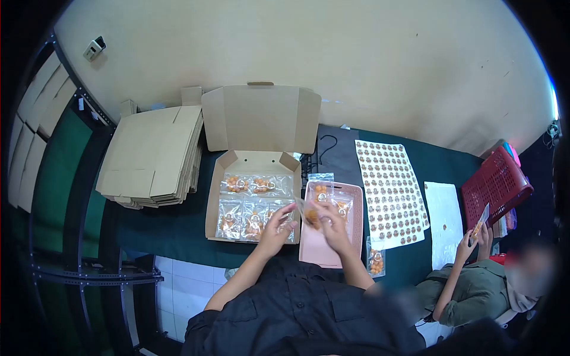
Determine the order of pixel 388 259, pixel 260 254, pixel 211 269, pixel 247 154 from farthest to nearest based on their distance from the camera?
pixel 211 269 → pixel 247 154 → pixel 388 259 → pixel 260 254

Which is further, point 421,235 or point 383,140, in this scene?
point 383,140

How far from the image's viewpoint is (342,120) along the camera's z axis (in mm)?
816

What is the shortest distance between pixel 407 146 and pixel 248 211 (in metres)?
0.879

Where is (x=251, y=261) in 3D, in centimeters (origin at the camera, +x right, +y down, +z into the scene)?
(-8.8, 19.5, 40.2)

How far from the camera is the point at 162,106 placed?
635 millimetres

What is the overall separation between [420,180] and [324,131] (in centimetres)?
59.0

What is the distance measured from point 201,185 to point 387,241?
2.709 ft

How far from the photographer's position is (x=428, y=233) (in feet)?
2.195

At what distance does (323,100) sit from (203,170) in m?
0.608

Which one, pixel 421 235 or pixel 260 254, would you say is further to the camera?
pixel 421 235

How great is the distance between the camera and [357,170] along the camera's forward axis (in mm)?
752

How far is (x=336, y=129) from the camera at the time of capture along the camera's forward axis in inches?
33.10

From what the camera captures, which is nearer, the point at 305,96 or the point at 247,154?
the point at 305,96

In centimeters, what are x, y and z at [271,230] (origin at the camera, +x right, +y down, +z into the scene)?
(-4.0, 11.6, 41.7)

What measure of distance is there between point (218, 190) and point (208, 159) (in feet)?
0.640

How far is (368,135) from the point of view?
0.844m

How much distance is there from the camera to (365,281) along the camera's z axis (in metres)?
0.375

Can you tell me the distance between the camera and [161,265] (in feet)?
3.859

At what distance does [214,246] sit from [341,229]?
47.5 centimetres

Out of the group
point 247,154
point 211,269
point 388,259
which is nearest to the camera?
point 388,259

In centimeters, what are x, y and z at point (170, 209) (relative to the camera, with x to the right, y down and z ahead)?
(-47.5, 11.5, 61.9)

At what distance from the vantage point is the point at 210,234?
1.932 feet
